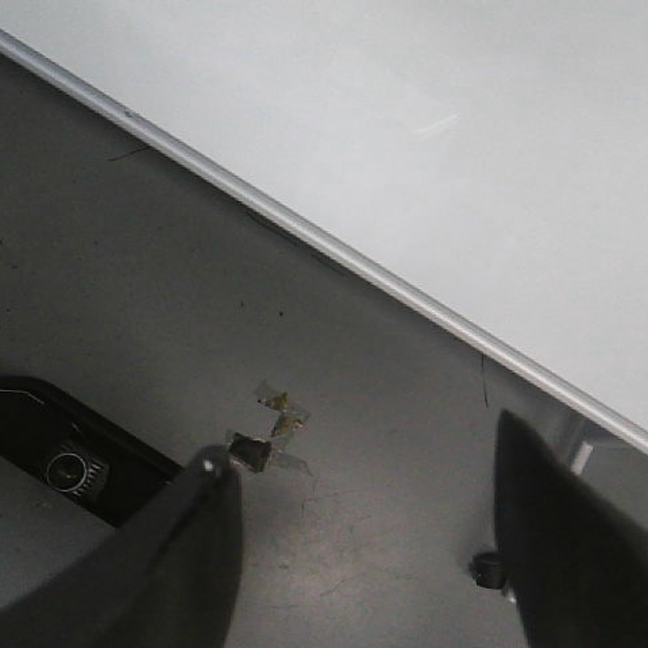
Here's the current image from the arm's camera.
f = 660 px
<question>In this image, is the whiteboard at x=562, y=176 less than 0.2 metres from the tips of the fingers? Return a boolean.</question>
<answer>False</answer>
